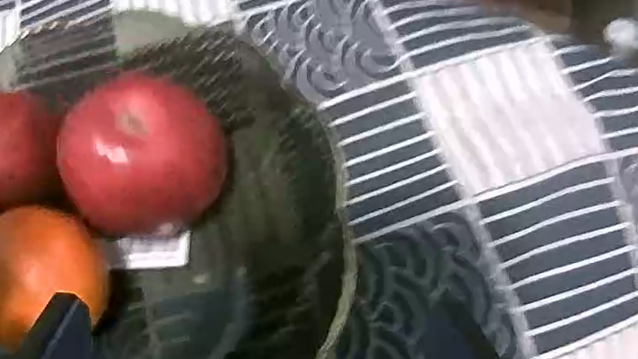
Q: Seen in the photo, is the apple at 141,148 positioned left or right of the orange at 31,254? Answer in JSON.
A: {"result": "right"}
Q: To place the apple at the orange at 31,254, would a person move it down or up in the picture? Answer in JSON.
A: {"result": "down"}
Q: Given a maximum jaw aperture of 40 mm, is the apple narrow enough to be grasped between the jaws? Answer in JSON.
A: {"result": false}
